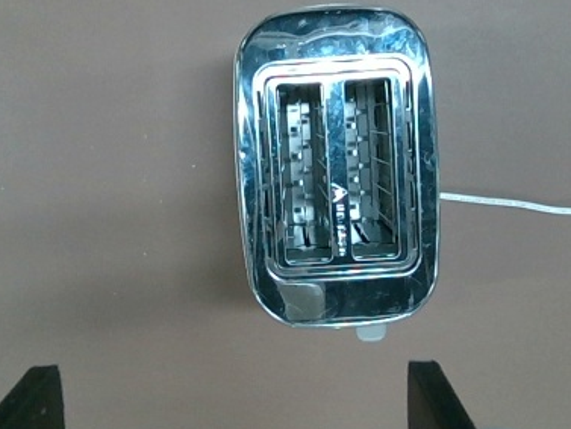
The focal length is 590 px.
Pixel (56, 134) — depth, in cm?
Its depth is about 62.2 cm.
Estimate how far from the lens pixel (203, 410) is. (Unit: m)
Depth: 0.677 m.
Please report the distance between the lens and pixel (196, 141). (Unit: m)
The depth is 0.625 m.
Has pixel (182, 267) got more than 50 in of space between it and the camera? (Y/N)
N
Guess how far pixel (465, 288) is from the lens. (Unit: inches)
Maybe 25.8 in.
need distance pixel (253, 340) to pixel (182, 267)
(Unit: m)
Somewhere around 0.113 m.
